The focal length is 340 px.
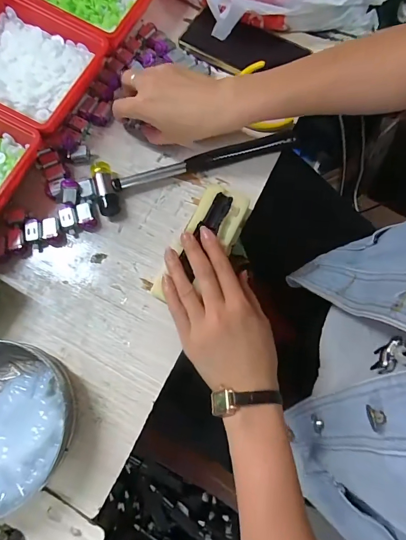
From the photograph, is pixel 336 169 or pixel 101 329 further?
pixel 336 169

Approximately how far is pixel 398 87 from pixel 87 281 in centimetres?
35.8

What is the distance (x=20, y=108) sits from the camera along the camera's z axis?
1.209ft

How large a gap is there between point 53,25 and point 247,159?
289 mm

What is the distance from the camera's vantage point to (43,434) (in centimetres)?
31.3

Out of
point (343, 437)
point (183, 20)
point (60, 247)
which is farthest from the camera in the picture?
point (183, 20)

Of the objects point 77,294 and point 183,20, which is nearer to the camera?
point 77,294

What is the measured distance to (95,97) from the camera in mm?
422

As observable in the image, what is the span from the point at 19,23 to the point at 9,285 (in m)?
0.324

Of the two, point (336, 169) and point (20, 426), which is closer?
point (20, 426)

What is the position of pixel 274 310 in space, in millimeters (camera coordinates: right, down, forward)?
(109, 61, 555)

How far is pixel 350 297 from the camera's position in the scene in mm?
337

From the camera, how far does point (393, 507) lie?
23.5cm

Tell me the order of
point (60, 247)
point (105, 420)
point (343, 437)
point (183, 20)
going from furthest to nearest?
point (183, 20), point (60, 247), point (105, 420), point (343, 437)

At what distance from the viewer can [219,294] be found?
12.53 inches

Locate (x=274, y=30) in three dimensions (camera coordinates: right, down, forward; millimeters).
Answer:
(92, -319, 443)

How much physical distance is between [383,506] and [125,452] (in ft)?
0.680

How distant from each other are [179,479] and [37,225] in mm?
504

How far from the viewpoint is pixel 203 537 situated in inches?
23.22

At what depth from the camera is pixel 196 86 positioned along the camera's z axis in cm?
32.8

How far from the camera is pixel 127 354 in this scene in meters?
0.347

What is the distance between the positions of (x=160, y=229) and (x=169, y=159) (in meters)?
0.092

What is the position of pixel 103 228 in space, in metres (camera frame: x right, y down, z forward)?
(-0.114, -0.049, 0.382)
